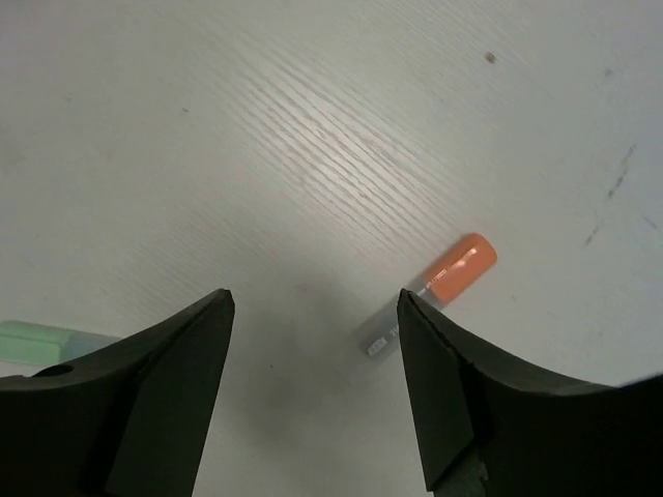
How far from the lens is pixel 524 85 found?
0.25m

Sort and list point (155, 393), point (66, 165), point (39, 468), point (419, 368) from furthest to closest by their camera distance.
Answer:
point (66, 165) > point (419, 368) > point (155, 393) > point (39, 468)

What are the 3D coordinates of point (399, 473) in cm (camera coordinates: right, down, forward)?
(4.4, 14.3, 26.3)

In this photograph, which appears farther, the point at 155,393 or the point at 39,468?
the point at 155,393

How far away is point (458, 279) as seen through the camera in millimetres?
241

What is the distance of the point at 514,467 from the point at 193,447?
0.273 ft

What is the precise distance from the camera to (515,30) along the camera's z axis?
24.6cm

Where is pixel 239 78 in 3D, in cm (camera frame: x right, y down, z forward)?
(-5.6, -10.7, 24.6)

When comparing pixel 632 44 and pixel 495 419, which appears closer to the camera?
pixel 495 419

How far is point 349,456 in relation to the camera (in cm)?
26.2

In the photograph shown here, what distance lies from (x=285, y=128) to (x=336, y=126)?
1.22 inches

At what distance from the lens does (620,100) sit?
250mm

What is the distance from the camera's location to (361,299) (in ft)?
0.84

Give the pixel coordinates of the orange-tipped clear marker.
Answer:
(456,271)

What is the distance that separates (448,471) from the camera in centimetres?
8.8

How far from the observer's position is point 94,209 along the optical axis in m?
0.25

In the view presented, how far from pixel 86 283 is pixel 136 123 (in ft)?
0.34

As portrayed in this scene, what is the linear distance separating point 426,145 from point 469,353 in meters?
0.19
